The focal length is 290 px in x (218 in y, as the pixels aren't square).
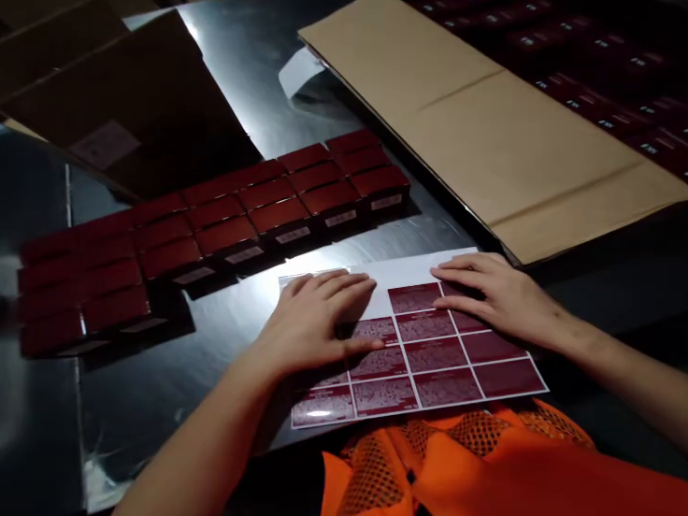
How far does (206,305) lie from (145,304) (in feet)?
0.224

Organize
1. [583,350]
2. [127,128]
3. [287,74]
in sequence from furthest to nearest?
[287,74] → [127,128] → [583,350]

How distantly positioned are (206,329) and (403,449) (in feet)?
0.884

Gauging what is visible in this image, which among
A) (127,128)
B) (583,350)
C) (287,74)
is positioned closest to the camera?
(583,350)

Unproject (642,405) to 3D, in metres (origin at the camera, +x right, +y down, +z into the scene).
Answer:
(0.245, 0.160, 0.226)

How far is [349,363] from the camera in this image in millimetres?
305

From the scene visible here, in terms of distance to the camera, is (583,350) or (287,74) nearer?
(583,350)

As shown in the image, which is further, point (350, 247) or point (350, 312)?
point (350, 247)

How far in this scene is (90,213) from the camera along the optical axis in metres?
0.453

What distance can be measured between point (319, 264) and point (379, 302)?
3.89 inches

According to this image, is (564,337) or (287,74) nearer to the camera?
(564,337)

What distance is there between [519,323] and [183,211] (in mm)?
388

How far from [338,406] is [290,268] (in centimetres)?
20.4

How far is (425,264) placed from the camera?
1.137 feet

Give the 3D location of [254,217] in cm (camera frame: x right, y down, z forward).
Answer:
(-9.9, -6.0, 33.8)

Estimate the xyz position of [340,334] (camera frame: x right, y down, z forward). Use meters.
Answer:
(-0.004, 0.109, 0.315)

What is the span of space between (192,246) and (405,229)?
0.251 m

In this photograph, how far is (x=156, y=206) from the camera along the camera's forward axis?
1.197 feet

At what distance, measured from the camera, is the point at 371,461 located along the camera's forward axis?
290 millimetres

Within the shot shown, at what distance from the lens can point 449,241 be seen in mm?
363

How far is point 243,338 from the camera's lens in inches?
13.04

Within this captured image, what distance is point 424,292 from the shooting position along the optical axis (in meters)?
0.330

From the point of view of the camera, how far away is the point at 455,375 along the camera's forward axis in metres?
0.286
